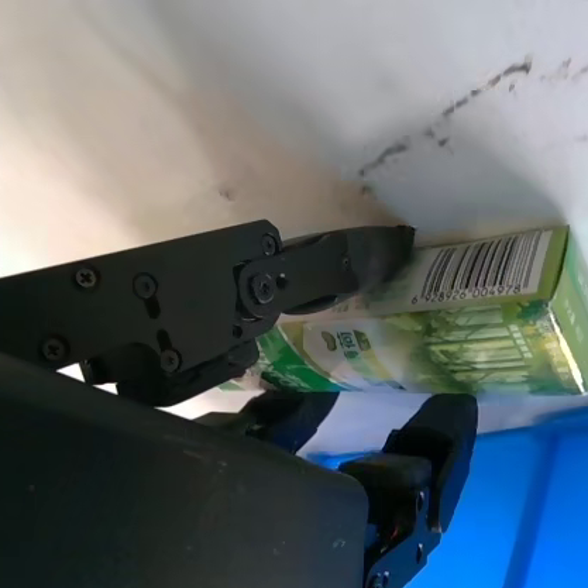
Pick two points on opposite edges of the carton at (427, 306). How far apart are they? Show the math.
Physical size ≈ 4.1 cm
Opposite edges: (427, 247), (427, 392)
Size in the image = 392 − 247 = 145 px
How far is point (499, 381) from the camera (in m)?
0.14
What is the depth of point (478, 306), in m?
0.13
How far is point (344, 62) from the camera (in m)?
0.12
